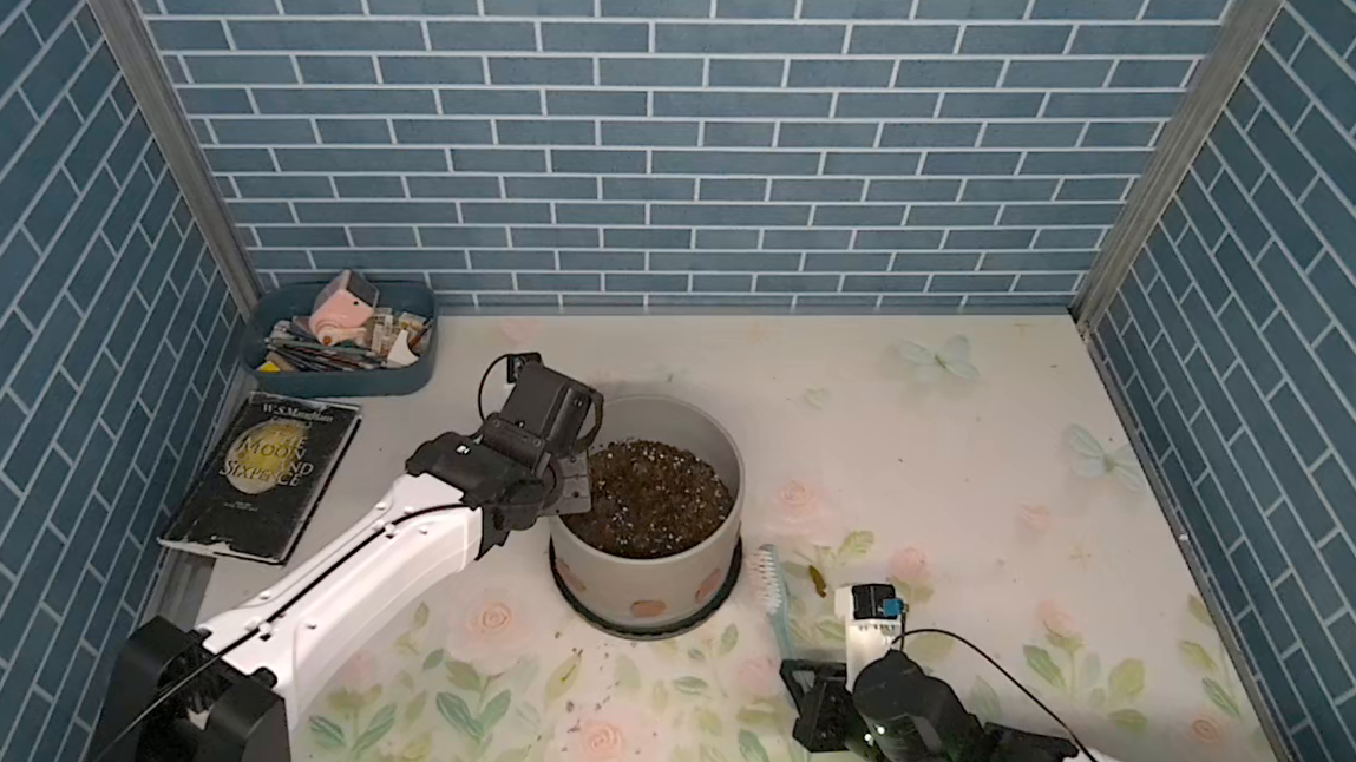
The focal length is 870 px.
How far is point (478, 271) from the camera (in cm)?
122.4
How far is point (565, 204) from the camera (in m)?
1.131
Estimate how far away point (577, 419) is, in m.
0.685
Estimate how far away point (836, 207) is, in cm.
113.3
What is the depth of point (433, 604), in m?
0.946
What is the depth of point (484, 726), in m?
0.870
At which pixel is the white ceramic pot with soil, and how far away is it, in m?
(662, 539), 0.885 m
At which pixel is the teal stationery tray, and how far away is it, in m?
(308, 341), 1.148 m
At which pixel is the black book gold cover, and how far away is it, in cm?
(259, 491), 101.9 cm
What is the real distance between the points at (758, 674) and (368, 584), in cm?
52.2
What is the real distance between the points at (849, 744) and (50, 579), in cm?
75.2
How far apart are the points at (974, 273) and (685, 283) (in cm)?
40.8
